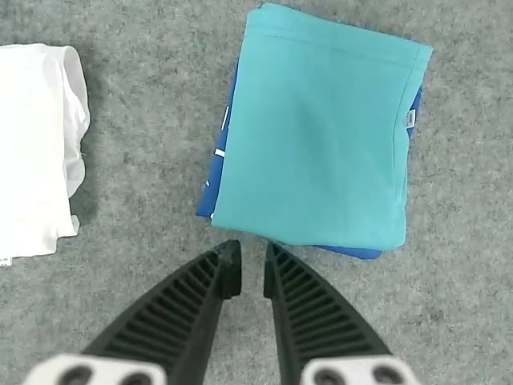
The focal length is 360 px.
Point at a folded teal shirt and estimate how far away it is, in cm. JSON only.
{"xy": [321, 128], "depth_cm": 27.0}
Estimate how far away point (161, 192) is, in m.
0.288
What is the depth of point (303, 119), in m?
0.270
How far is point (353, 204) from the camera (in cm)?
26.6
